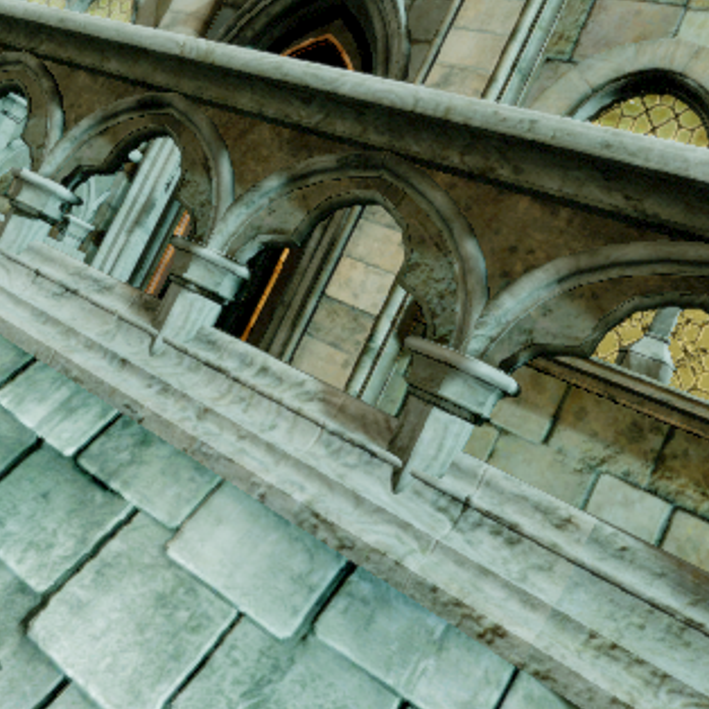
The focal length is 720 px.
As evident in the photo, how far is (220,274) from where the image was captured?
2.45m

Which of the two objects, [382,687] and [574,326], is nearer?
[382,687]

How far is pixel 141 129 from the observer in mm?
2783

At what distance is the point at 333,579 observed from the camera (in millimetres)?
1824

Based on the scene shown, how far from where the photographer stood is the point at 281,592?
70.9 inches

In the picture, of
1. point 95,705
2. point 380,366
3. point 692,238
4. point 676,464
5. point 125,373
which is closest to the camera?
point 95,705

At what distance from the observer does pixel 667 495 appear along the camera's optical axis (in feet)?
13.1

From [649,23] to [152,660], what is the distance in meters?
4.57

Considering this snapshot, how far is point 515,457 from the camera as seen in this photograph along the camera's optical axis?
4.31 metres

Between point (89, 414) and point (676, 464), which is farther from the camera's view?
point (676, 464)

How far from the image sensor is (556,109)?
4616mm

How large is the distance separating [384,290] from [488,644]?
3110mm

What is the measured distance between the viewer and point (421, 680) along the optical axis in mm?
1659

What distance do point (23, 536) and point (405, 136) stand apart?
5.34 feet

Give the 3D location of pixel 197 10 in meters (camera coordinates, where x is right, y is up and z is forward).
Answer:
(-1.33, 2.91, 5.76)

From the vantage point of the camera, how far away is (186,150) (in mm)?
2674

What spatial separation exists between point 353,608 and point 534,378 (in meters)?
2.82

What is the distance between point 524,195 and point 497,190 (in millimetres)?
82

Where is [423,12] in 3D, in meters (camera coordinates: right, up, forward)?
(0.48, 2.45, 5.01)

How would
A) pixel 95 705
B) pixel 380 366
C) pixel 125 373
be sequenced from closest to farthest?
pixel 95 705
pixel 125 373
pixel 380 366

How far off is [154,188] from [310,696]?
15.6 ft

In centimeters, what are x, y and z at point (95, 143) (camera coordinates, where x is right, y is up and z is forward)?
(-108, 89, 286)

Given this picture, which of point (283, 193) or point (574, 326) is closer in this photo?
point (574, 326)
